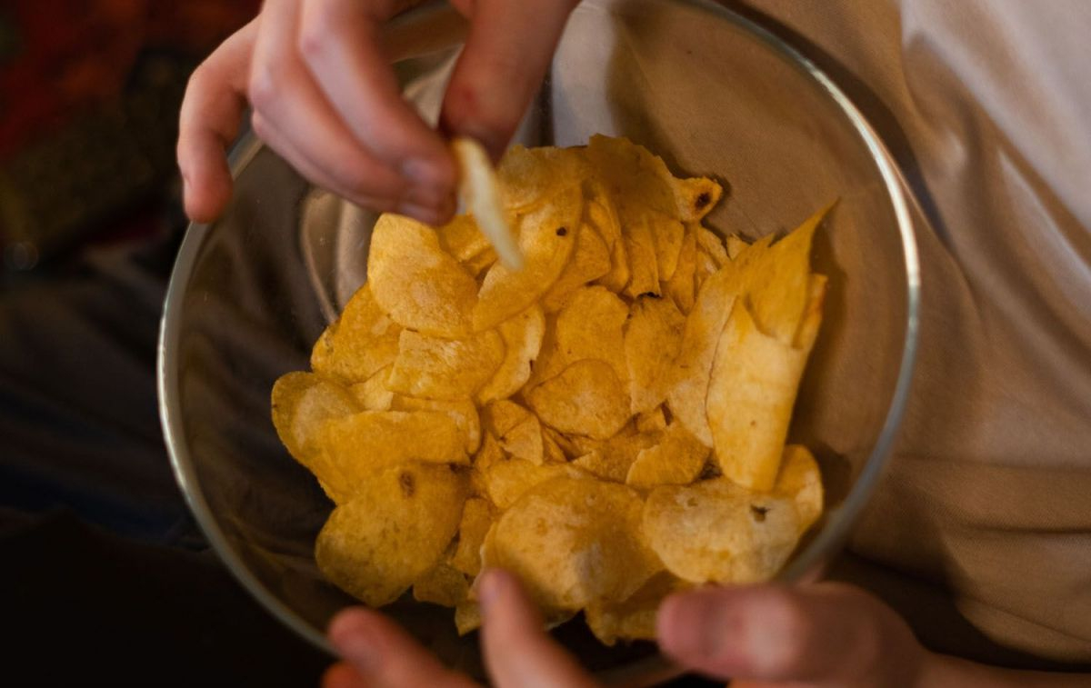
Q: Between the pile of potato chips at x=565, y=398 and the golden potato chip at x=752, y=400, how far is it, in inches?
A: Roughly 3.0 inches.
Q: Estimate the camera's range to the pile of potato chips. Use inches.
A: Roughly 19.2 inches.
Q: distance from camera to the golden potato chip at x=752, y=400, in inches?
A: Roughly 17.2 inches.
Q: Judge whether pixel x=1068, y=289 lies more than 35 inches away from the camera. True or false?
A: False.
Q: depth from camera for pixel x=932, y=415
Use inches.
A: Roughly 19.5 inches.
Q: Please verify whether the lens is less than 10 inches from pixel x=539, y=466. True or false?
A: False.
Q: At what distance from the camera does pixel x=561, y=577 appear, in inches?
A: Roughly 17.3 inches.
